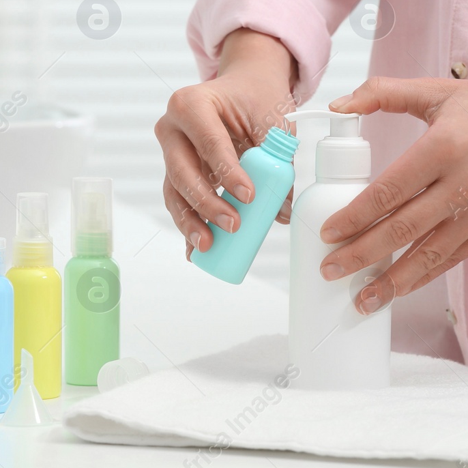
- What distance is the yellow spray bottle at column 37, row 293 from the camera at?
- 887 mm
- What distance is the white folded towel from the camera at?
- 761 mm
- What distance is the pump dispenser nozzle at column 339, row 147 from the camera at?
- 820 mm
